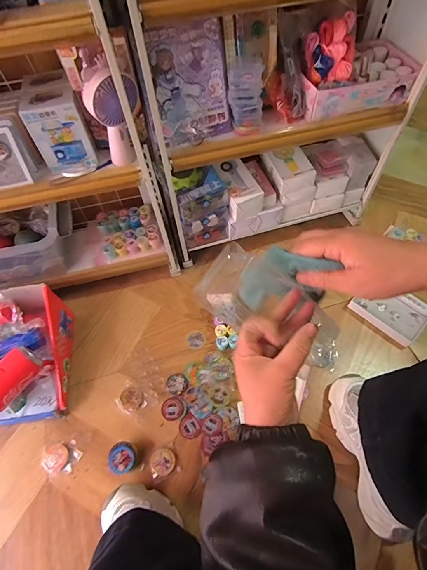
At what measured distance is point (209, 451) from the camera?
638mm

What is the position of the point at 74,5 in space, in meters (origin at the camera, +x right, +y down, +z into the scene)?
(-0.154, -0.310, 0.364)

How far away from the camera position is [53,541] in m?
0.574

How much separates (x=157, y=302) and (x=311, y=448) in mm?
550

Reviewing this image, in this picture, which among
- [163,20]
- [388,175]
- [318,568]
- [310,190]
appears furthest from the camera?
[388,175]

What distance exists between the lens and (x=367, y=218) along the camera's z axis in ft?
2.920

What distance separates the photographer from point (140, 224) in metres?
0.778

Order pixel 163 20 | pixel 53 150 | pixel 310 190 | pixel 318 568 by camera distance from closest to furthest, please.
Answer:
pixel 318 568, pixel 163 20, pixel 53 150, pixel 310 190

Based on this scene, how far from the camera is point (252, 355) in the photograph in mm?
333

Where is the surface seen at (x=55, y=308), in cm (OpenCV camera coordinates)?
(-32.7, 4.9, 67.5)

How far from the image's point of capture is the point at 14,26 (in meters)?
0.359

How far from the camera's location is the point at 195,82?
0.536 metres

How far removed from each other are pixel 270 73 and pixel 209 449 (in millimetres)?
700

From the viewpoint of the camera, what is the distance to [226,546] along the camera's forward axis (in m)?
0.275

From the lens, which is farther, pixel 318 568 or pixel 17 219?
pixel 17 219

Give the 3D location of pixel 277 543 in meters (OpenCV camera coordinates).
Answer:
(0.050, 0.201, 0.255)

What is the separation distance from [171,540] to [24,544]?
30.7 centimetres

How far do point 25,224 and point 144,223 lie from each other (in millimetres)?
256

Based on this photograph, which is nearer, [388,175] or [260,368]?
[260,368]

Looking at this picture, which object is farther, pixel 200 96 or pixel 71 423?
pixel 71 423

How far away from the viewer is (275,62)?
1.860 feet

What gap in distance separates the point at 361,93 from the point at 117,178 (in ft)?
1.470

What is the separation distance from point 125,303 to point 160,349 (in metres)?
0.151
